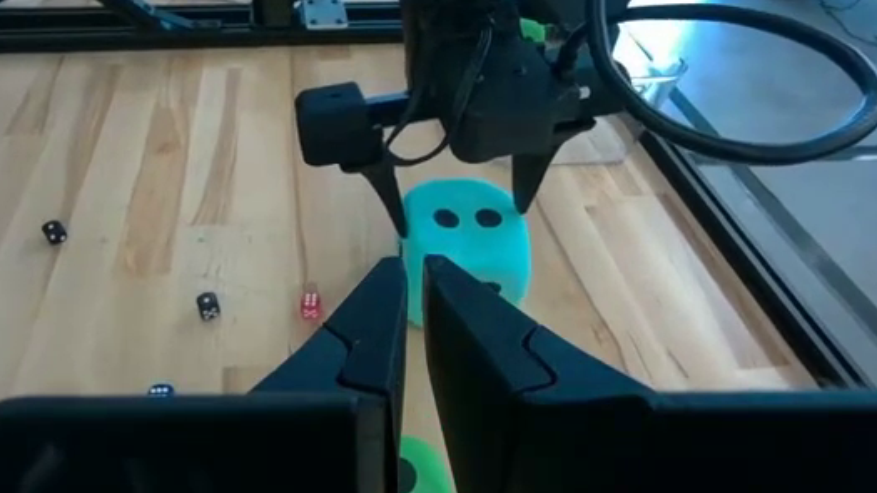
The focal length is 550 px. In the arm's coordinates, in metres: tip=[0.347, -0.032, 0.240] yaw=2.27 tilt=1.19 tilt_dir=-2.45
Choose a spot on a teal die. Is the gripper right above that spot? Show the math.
Teal die: at (465, 221)
Going straight down, the gripper lands: below the image
Gap right in the image ≈ 0.053 m
Gap up in the image ≈ 0.186 m
Image right, in the arm's axes = (cos(yaw), sin(yaw)) = (cos(2.27), sin(2.27)) = (-0.644, 0.765)
Image up, in the arm's axes = (-sin(yaw), cos(yaw)) = (-0.765, -0.644)
Move = gap right · image right + gap up · image up = 0.053 · (-0.644, 0.765) + 0.186 · (-0.765, -0.644) = (-0.176, -0.079) m
Target = tip + move = (0.347, -0.032) + (-0.176, -0.079) = (0.171, -0.111) m
Distance to move = √((-0.176)² + (-0.079)²) = 0.193 m
Lined up (within 0.02 m)? 0.193 ≥ 0.02, so no
